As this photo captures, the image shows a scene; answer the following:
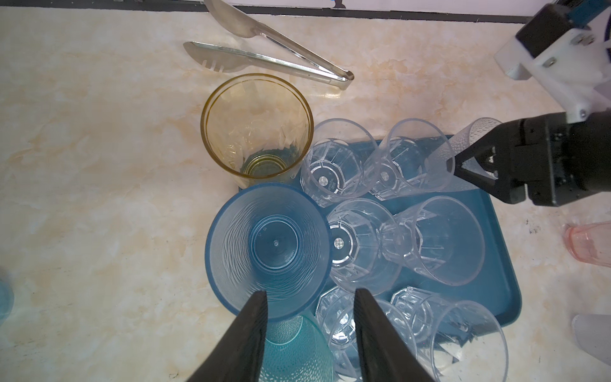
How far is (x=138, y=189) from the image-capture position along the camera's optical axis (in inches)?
10.35

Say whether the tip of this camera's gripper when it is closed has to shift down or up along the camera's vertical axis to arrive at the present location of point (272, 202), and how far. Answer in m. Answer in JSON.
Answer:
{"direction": "up", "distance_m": 0.037}

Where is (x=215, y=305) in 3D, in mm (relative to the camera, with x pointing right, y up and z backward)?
(-109, -135, -249)

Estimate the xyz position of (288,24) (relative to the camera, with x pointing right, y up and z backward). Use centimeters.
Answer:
(-3.5, 25.0, -36.6)

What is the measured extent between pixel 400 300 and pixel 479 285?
0.424 ft

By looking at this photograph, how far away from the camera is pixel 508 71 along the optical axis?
19.3 centimetres

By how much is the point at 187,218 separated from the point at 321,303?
193mm

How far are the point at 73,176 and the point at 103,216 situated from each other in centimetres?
5.8

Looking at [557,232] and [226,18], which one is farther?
[557,232]

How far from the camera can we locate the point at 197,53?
11.17 inches

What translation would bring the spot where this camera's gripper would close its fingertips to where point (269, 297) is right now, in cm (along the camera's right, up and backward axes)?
(-2.6, -2.2, -4.9)

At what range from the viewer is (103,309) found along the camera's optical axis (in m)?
0.229

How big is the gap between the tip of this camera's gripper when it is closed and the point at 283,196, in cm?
7.5

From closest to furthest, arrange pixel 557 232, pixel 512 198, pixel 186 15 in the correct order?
pixel 512 198
pixel 186 15
pixel 557 232

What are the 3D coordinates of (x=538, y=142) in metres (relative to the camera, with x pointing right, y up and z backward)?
(0.177, 0.028, -0.165)

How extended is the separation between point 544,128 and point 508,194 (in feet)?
0.183

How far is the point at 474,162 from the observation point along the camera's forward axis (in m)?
0.245

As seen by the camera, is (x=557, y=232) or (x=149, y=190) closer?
(x=149, y=190)

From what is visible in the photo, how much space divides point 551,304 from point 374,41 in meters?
0.492

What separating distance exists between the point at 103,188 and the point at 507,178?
16.82 inches

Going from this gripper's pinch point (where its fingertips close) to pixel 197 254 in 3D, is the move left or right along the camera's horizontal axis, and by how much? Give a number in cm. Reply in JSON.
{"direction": "left", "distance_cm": 13.4}

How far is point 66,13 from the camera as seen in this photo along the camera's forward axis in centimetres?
29.8

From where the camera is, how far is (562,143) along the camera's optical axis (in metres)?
0.163

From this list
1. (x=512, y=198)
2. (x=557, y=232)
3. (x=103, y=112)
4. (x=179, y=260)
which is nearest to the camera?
(x=512, y=198)

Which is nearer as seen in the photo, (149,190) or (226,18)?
(149,190)

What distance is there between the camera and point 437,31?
0.430 meters

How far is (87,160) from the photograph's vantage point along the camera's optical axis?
0.260m
